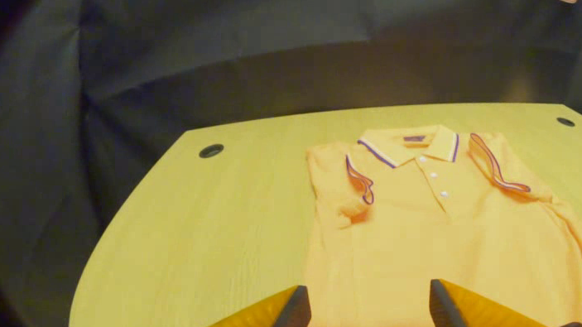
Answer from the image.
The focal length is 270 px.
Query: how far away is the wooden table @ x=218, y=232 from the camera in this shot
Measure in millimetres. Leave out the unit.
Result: 358
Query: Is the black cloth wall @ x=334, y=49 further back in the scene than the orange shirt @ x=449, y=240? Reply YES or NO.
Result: YES
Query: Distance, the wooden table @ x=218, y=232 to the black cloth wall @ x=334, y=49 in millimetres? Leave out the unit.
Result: 486
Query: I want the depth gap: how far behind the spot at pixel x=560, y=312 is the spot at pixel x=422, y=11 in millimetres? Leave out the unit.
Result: 343
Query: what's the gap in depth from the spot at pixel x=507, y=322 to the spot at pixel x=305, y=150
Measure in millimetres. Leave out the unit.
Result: 440
